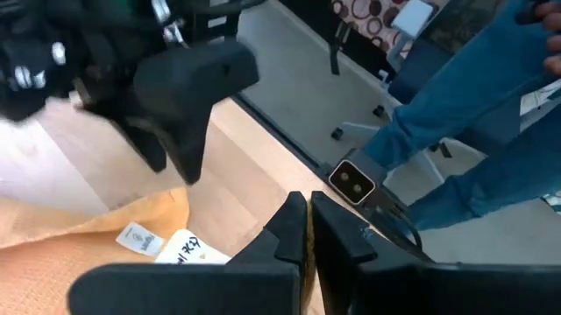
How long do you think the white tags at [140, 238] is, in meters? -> It's 0.034m long.
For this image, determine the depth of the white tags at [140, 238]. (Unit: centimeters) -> Looks like 23.1cm.
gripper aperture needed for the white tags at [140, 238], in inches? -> Somewhere near 0.7in.
